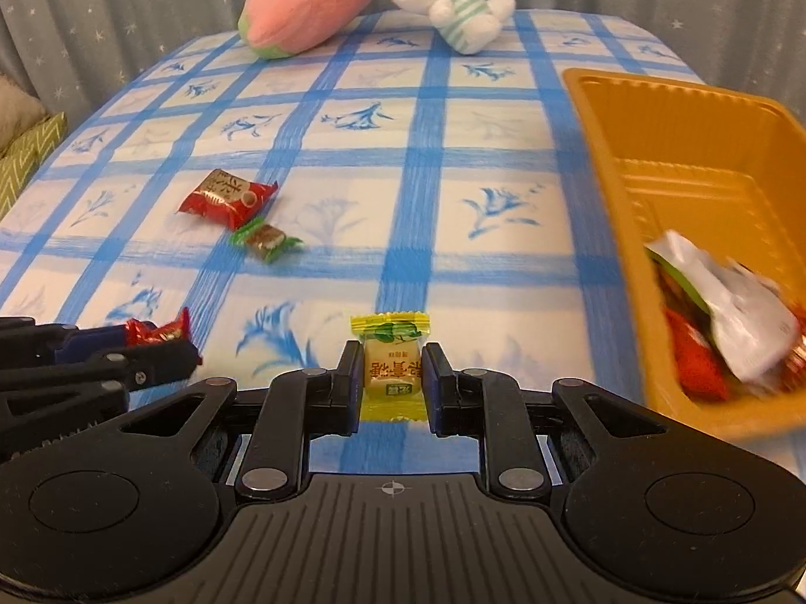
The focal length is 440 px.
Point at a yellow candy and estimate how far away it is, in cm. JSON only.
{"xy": [392, 367], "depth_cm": 13.5}
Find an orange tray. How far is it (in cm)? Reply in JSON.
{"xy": [616, 124], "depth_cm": 29.3}
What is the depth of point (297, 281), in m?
0.258
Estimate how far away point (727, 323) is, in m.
0.159
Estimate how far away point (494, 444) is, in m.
0.066
